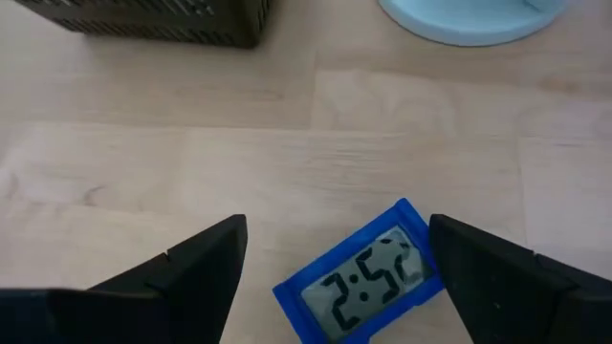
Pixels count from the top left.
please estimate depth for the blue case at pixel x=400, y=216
116 millimetres

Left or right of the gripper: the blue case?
Right

